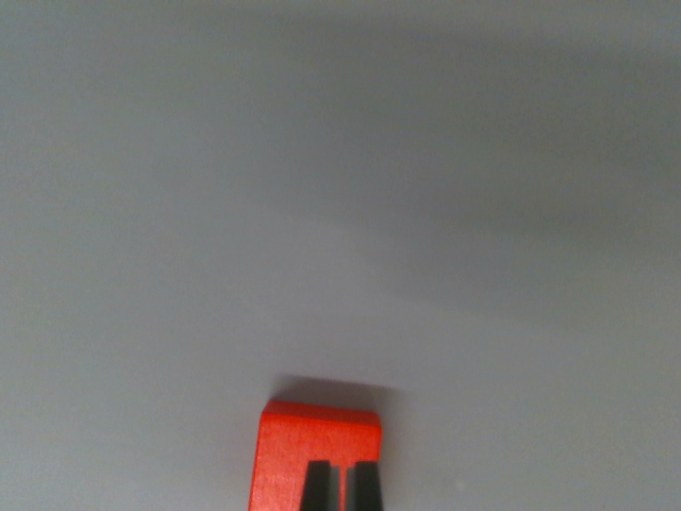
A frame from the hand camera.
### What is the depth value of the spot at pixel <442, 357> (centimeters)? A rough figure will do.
~25 cm.

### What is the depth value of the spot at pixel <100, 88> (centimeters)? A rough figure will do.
~25 cm.

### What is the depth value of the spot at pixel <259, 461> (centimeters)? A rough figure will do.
~23 cm.

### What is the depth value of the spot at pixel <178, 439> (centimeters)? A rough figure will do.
~25 cm.

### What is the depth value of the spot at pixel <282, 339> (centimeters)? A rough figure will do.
~25 cm.

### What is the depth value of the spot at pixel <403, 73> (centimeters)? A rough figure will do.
~25 cm.

